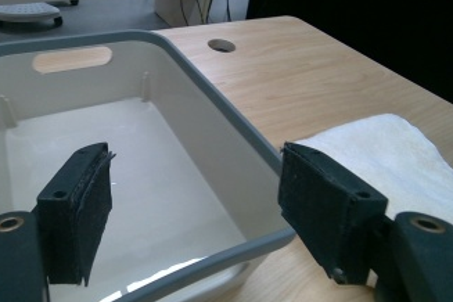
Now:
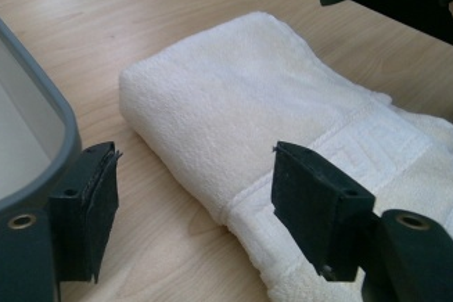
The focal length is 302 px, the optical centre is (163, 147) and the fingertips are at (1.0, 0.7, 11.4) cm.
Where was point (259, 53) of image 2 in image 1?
[395, 149]
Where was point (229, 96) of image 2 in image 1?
[384, 183]
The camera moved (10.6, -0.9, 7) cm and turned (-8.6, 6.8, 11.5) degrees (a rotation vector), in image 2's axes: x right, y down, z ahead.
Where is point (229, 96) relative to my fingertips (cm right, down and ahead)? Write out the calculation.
Same point in image 1: (384, 183)
Lens distortion: small
Without the rotation = (384, 183) rotated by (8.6, -6.8, -11.5) degrees = (332, 99)
Parallax in x = 332 - 229 = 103 px
Pixels from centre = 332 - 163 = 169 px
Depth = (focal length * move right - pixels from centre * move ahead) / parallax = (302 * 10.6 - 169 * 7) / 103 = (3201.2 - 1183) / 103 = 2018.2 / 103 = 19.6 cm
Right of the camera = (x - centre x) * depth / focal length = (229 - 163) * 19.6 / 302 = 4.3 cm
Down from the camera = (y - centre y) * depth / focal length = (96 - 147) * 19.6 / 302 = -3.3 cm
Offset = (right, down, depth) - fingertips = (4.3, -3.3, 19.6) - (1.0, 0.7, 11.4) = (3.3, -4.0, 8.2) cm
Between the fingers? no
